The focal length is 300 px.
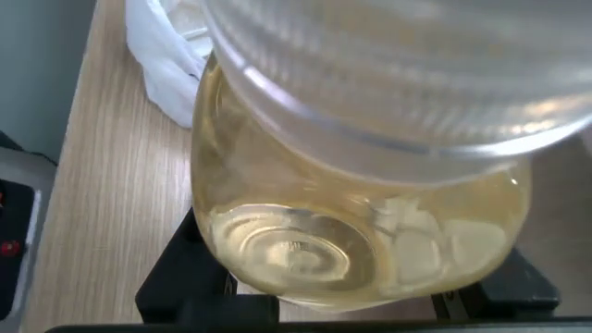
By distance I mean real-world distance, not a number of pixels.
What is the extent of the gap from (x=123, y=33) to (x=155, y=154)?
0.448ft

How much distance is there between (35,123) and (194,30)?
80.6cm

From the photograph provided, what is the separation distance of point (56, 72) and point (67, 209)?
3.108ft

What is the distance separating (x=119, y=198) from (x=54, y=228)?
44 millimetres

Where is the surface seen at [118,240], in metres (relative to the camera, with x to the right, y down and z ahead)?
(-0.131, 0.056, 0.223)

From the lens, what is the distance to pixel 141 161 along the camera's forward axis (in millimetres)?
254

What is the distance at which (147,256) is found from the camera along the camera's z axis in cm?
22.9

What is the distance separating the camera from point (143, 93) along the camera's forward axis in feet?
0.92

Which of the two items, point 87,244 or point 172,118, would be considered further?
point 172,118

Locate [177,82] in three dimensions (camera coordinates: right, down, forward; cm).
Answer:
(-11.4, -8.0, 29.2)

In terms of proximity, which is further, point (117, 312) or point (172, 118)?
point (172, 118)

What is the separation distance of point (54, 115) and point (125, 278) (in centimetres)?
88.2

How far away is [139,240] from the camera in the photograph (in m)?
0.23

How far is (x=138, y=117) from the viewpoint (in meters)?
0.27

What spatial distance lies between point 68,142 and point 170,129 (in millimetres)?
78

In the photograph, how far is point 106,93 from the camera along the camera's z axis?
0.867ft

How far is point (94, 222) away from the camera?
0.22 metres

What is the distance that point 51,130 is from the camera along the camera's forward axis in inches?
32.82

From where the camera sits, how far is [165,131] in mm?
275

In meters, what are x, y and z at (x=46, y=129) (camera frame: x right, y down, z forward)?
(-0.696, -0.099, 0.838)
